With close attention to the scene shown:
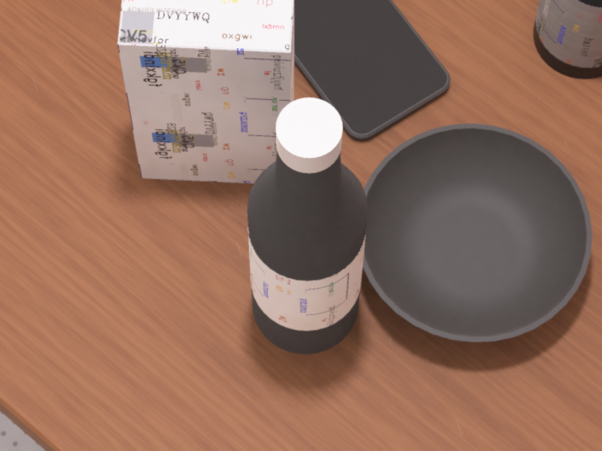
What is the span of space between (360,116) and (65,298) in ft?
0.659

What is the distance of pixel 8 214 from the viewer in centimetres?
109.1

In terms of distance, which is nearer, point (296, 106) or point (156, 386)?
point (296, 106)

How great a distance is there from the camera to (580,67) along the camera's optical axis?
1112 mm

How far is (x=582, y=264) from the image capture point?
1.043 m

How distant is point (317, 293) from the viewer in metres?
0.971

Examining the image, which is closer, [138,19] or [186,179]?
[138,19]

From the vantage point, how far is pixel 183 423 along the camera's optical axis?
1.043 m

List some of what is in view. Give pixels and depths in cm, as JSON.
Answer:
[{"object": "bowl", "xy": [475, 232], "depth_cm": 108.3}]

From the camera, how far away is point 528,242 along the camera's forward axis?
1081mm

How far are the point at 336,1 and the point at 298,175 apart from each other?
287 mm

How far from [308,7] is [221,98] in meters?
0.158

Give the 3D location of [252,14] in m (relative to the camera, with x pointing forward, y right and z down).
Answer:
(0.953, -0.024, -0.106)

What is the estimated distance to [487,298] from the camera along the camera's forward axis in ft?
3.505

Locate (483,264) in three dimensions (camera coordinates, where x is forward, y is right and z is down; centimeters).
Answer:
(107.6, 10.4, 2.2)

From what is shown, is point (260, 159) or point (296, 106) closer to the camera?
point (296, 106)

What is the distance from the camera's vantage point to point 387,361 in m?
1.058

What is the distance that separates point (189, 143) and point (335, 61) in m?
0.120
